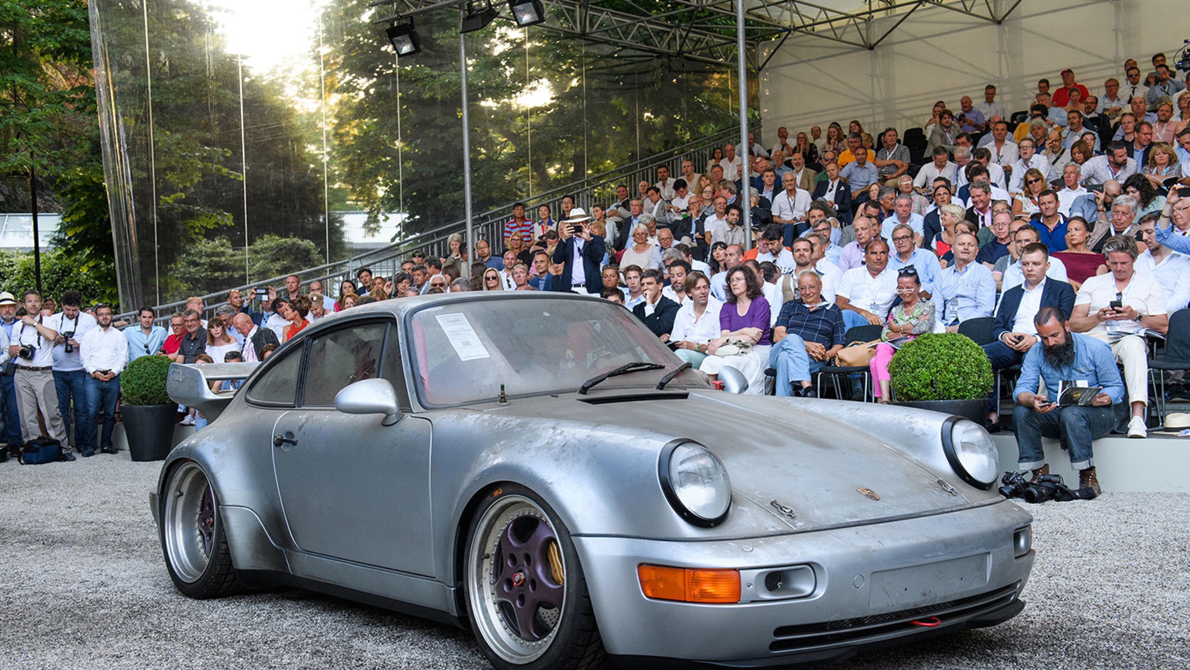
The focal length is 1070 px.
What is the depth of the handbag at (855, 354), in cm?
883.6
